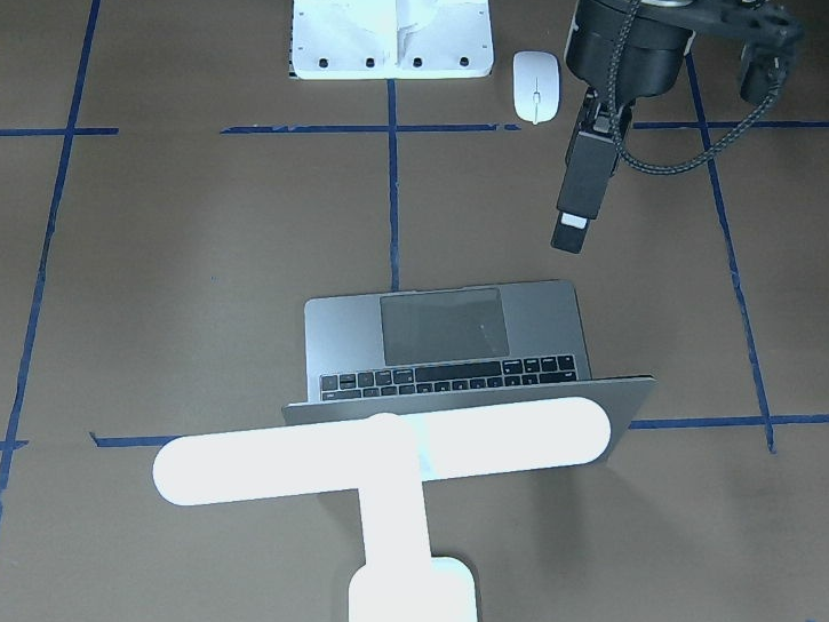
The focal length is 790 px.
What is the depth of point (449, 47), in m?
1.039
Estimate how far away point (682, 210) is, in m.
0.967
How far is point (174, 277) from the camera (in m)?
0.895
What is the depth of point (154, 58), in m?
1.021
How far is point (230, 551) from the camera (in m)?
0.778
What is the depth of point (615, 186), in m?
0.975
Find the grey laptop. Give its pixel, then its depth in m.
(374, 355), 0.860 m
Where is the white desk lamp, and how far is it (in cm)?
(417, 620), 43.5 cm
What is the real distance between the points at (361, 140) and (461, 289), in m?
0.245
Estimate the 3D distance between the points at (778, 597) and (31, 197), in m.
0.931
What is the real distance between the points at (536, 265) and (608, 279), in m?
0.086
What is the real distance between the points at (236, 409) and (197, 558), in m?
0.156
